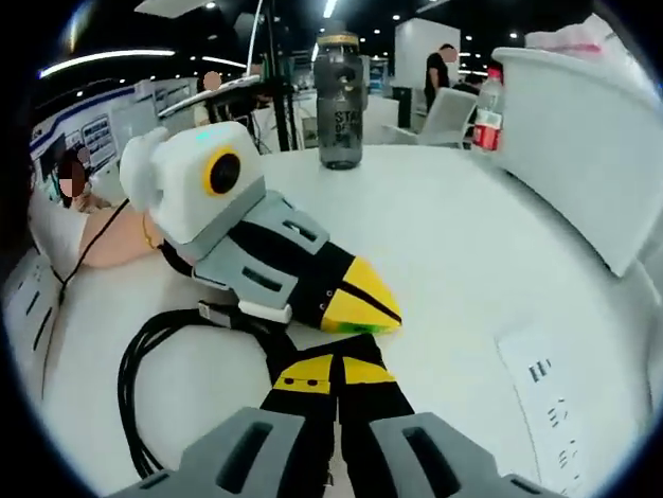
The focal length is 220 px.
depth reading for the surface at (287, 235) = 14.8 cm
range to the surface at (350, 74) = 24.1 cm
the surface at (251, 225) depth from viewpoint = 14.8 cm
